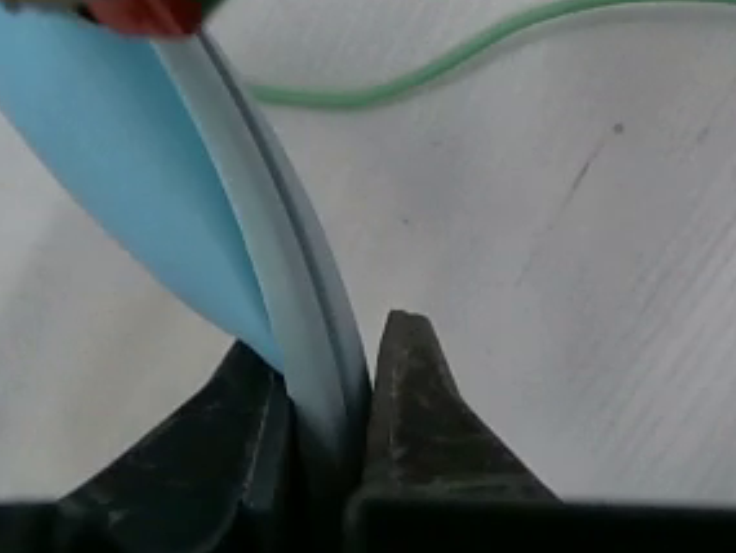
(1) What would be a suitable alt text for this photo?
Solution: Close-up of dark gripper jaws around a curved light blue object, with a green cord-like strip on a whitish surface behind.
(2) Let me know the depth of the spot at pixel (256, 373). Measure in centimeters. Round it.
Solution: 12
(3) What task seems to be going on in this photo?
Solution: The gripper seems to be grasping or handling a curved, pale blue object by its edge.
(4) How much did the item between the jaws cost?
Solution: The photo doesn't show a price, so I can't tell.
